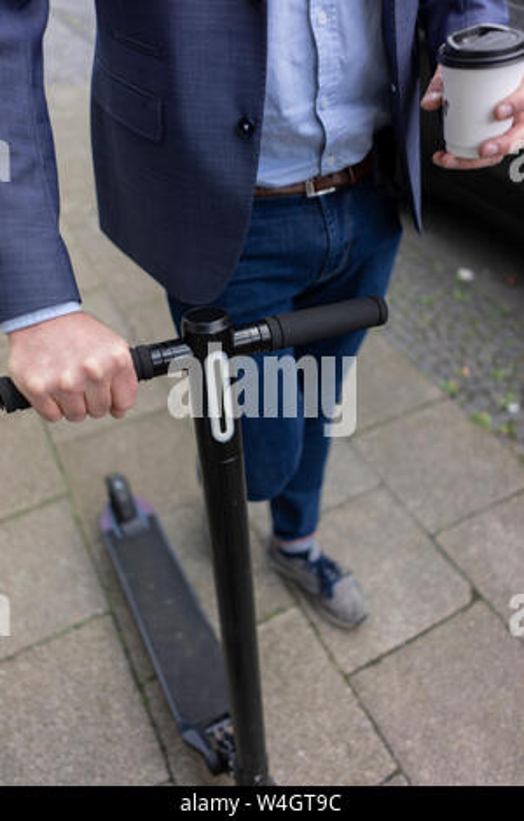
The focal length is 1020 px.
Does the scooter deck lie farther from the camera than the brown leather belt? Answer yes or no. yes
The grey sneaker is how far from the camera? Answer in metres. 1.90 m
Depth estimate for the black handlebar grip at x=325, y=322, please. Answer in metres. 1.17 m
